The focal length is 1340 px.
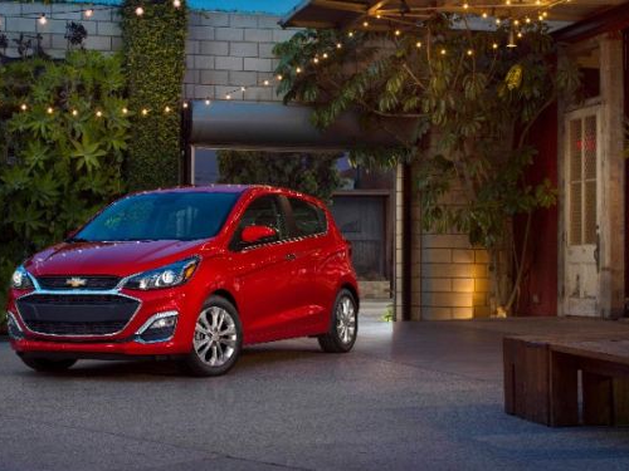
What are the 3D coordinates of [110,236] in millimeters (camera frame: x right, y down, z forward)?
(-1676, 10, 10945)

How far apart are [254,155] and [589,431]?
22869 mm

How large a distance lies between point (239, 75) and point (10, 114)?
3.09 metres

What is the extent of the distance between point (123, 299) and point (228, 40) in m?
8.36

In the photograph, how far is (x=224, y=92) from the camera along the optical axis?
1751 cm

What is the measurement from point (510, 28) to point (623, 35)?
4.52 ft

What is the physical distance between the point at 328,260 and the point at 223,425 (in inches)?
181

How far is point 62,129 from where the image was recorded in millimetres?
16148

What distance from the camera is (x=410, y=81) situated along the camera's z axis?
1713 cm

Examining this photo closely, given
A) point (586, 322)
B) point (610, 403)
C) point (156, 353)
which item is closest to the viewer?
point (610, 403)

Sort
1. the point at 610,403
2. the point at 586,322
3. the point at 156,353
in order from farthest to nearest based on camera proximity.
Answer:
the point at 586,322
the point at 156,353
the point at 610,403

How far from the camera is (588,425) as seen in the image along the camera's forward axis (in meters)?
7.42

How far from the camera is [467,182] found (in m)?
17.9

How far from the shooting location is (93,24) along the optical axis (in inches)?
667

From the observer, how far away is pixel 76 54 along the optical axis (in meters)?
16.4

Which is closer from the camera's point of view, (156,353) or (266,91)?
(156,353)

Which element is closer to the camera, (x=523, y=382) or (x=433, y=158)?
(x=523, y=382)

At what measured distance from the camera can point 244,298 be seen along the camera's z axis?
34.5ft

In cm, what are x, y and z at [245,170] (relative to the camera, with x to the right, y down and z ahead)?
(-153, -146, 2993)

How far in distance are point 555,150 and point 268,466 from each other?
40.1 feet

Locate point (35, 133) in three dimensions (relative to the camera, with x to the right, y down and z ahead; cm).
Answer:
(-336, -123, 1603)

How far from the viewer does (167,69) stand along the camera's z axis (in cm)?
1662

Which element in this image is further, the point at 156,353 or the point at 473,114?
the point at 473,114
